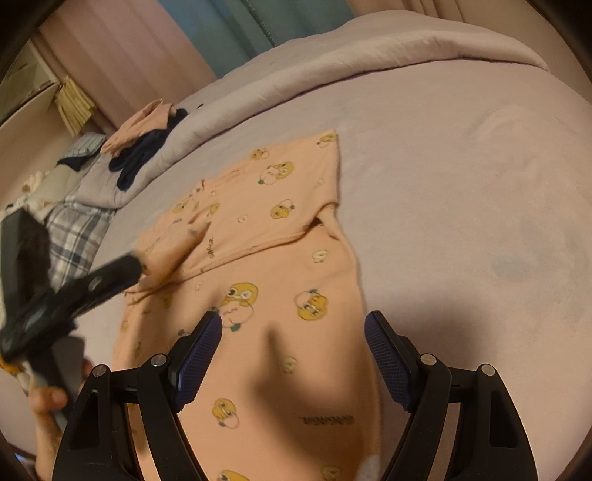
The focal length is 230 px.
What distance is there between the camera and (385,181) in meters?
0.18

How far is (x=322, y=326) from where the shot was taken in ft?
0.46

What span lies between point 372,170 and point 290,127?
0.20 meters

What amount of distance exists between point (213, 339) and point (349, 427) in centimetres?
9.0

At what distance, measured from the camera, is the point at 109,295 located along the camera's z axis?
11.2 centimetres

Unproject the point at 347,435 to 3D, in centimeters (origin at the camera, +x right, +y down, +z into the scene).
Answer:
(3.0, 10.2, 9.5)

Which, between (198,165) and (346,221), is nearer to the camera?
(346,221)

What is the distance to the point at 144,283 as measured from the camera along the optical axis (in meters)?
0.24

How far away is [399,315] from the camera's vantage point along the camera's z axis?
0.406 ft

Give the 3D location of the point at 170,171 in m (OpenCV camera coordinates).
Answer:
(-0.344, -0.230, 0.537)

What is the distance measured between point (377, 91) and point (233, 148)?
0.28 meters

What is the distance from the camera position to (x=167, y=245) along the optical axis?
23.9cm

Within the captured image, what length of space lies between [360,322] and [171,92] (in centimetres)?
142.8

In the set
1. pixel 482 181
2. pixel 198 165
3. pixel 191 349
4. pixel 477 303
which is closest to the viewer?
pixel 191 349

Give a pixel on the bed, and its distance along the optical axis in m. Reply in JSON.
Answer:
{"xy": [462, 192], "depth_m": 0.139}

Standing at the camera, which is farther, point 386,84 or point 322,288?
point 386,84

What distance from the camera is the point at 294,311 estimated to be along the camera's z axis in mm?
155

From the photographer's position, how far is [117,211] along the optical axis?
681mm
